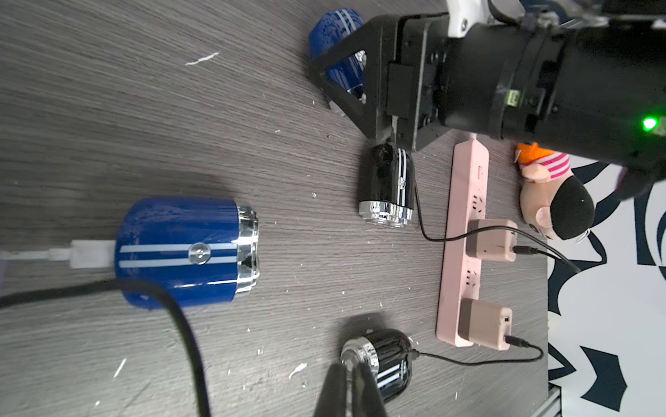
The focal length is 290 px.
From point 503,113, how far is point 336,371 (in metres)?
0.14

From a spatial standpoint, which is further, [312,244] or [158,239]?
[312,244]

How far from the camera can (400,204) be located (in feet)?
0.83

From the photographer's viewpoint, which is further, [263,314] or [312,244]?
[312,244]

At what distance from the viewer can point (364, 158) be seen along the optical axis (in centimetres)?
27.5

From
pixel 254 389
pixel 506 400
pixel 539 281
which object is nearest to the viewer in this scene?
pixel 254 389

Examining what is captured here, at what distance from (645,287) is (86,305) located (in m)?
0.77

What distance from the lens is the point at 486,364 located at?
40.1cm

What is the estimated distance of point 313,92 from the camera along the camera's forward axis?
0.24 m

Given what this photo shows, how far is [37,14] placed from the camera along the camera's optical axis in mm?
146

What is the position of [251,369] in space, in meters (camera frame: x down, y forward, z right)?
(0.103, 0.198, -0.055)

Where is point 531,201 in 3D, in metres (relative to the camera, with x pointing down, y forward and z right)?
(-0.010, 0.467, 0.328)

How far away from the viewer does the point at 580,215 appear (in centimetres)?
42.5

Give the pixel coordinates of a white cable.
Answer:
(88,255)

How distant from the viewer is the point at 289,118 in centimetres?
22.8

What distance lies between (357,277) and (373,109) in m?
0.14

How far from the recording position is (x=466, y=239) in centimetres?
33.1

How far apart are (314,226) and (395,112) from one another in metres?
0.10
